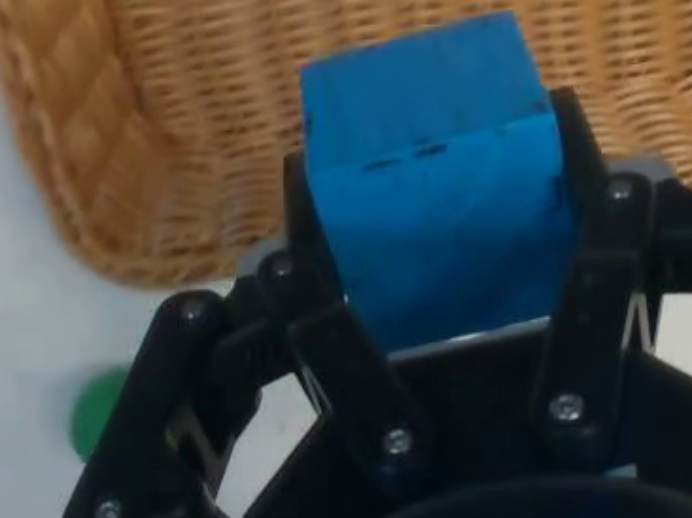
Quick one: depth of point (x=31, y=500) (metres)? It's 0.523 metres away.
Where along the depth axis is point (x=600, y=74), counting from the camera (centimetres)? Approximately 44.3 centimetres.
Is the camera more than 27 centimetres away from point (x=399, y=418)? No
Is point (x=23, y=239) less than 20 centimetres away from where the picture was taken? No
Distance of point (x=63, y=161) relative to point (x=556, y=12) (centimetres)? Estimated: 18.6 centimetres.
